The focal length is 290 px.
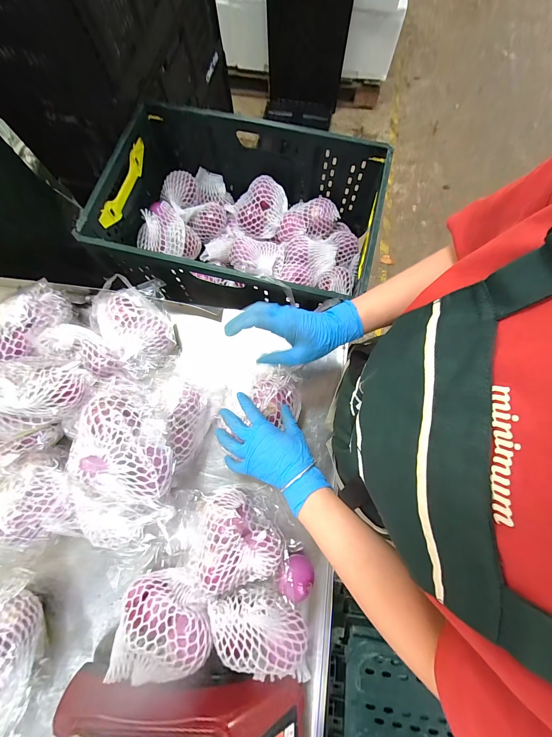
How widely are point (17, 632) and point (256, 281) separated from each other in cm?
66.6

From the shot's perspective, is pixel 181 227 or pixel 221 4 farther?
pixel 221 4

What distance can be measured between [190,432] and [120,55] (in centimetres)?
76.0

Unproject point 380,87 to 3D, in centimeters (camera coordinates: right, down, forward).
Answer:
(44.7, -119.7, 123.6)

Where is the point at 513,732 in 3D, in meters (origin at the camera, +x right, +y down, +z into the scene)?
(0.156, 0.239, 0.191)

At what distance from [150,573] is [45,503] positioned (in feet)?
0.655

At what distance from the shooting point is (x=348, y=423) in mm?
422

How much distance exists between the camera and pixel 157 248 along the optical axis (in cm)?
74.9

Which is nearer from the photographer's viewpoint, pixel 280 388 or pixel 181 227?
pixel 280 388

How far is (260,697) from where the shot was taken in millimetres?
405

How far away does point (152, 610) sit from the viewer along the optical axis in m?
0.420

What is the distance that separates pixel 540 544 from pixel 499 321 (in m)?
0.134

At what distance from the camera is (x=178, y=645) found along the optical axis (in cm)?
40.7

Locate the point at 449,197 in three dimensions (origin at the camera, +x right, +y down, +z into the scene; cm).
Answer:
(81.5, -80.6, 136.3)

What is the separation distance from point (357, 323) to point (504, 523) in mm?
272

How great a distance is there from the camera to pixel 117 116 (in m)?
0.647

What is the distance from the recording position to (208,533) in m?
0.434

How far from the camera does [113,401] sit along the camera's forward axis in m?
0.437

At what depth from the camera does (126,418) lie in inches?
16.78

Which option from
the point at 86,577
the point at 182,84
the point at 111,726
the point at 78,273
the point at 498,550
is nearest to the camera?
the point at 498,550

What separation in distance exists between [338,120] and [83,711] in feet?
6.657

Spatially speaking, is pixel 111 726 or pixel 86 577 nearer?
pixel 111 726

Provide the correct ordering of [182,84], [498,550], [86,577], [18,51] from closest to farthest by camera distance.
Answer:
[498,550], [86,577], [18,51], [182,84]
